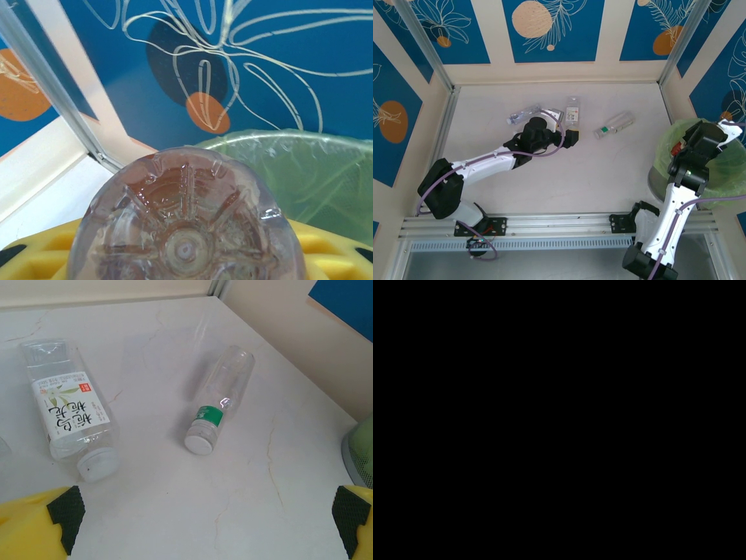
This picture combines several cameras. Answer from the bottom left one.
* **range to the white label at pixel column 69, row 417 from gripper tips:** 8.8 in
